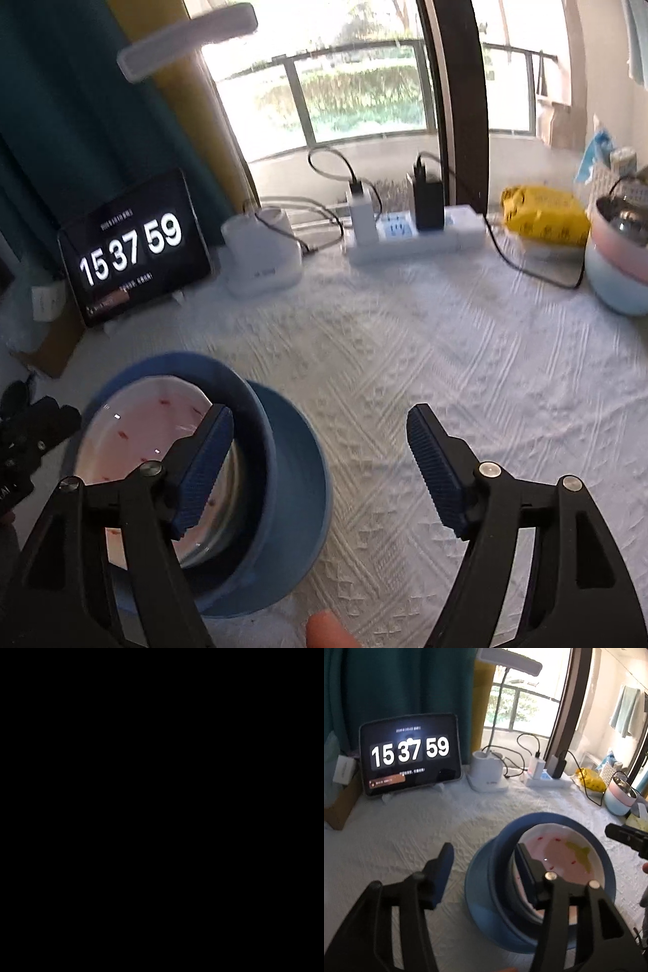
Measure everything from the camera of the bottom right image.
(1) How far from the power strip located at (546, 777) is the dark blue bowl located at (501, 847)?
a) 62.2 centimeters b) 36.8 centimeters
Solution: b
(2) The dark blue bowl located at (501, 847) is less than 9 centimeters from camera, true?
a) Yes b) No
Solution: b
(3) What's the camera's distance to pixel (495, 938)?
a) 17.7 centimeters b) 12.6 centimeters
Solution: b
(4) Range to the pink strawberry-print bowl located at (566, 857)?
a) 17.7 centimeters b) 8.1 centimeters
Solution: a
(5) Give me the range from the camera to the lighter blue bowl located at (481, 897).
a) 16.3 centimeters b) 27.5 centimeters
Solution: a
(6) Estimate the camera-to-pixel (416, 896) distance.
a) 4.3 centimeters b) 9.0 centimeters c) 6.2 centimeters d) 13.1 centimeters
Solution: c
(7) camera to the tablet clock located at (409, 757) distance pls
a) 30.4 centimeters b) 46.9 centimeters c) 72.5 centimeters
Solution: a
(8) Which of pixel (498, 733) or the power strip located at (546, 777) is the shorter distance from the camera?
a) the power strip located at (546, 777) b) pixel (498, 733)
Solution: a
